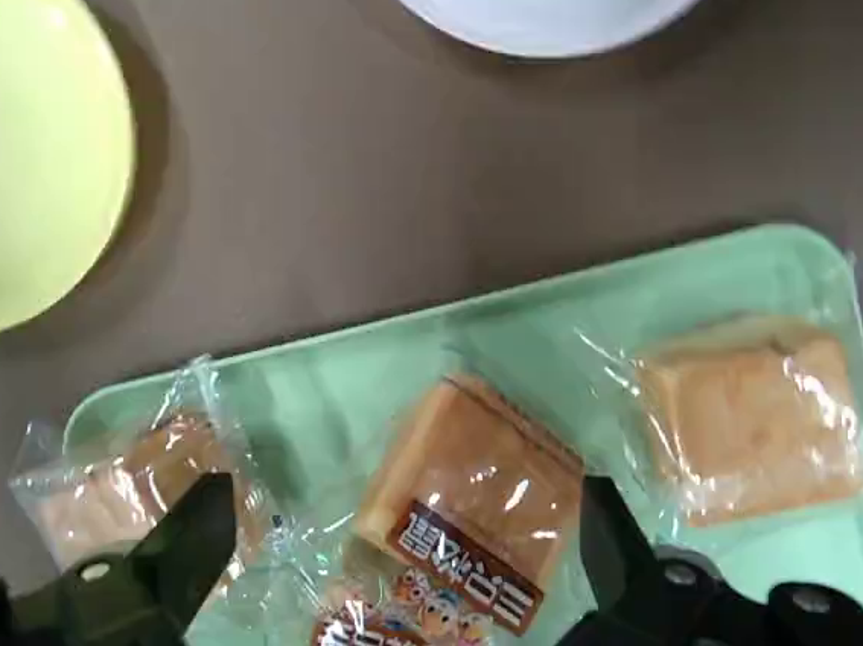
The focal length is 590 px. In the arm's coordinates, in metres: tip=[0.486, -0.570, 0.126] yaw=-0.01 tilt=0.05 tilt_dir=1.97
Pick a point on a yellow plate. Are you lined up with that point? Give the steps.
Yellow plate: pixel (41, 116)
Going straight down, the gripper lands at: (428, 407)
Gap right in the image ≈ -0.183 m
Gap up in the image ≈ 0.123 m
Image right, in the arm's axes = (cos(yaw), sin(yaw)) = (cos(-0.01), sin(-0.01)) = (1.000, -0.010)
Image up, in the arm's axes = (-sin(yaw), cos(yaw)) = (0.010, 1.000)
Move = gap right · image right + gap up · image up = -0.183 · (1.000, -0.010) + 0.123 · (0.010, 1.000) = (-0.182, 0.125) m
Goal = tip + move = (0.486, -0.570) + (-0.182, 0.125) = (0.304, -0.445) m
Length of the move = √((-0.182)² + 0.125²) = 0.221 m
Lined up (within 0.02 m)? 0.221 ≥ 0.02, so no
